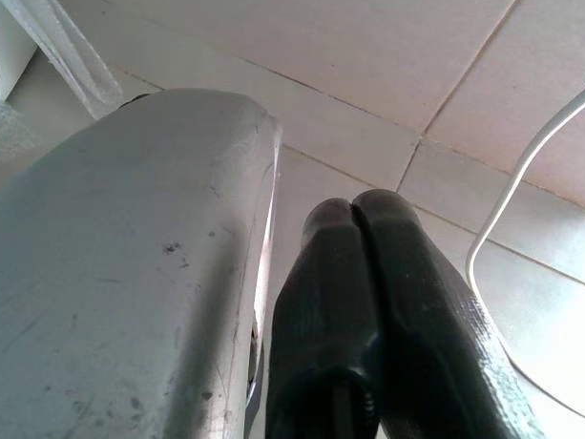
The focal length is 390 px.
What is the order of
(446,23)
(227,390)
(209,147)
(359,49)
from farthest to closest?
1. (359,49)
2. (446,23)
3. (209,147)
4. (227,390)

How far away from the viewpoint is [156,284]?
6.6 centimetres

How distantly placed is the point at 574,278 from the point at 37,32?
0.603 meters

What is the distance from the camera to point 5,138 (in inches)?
14.45

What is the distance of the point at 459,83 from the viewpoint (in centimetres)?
39.6

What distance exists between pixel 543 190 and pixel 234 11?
42.3 centimetres

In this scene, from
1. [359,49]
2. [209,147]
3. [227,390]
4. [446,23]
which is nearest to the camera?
[227,390]

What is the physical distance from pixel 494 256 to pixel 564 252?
0.258ft

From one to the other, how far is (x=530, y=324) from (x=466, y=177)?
177 mm

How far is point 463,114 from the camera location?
0.434m

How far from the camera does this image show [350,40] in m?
0.410

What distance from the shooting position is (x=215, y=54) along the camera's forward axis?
0.471 meters

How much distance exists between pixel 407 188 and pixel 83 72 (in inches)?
14.99

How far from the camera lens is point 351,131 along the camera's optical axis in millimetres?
445

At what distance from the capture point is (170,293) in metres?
0.065

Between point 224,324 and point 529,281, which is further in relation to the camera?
point 529,281

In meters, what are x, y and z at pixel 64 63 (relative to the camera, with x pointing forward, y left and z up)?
(0.386, 0.231, 0.158)

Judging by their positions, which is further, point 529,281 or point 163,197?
point 529,281

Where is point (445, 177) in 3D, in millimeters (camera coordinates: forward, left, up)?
(463, -184, 50)

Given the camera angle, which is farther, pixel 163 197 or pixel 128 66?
pixel 128 66

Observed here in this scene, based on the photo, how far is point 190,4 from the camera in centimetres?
46.4

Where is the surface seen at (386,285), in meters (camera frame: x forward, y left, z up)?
(0.063, -0.015, -0.011)
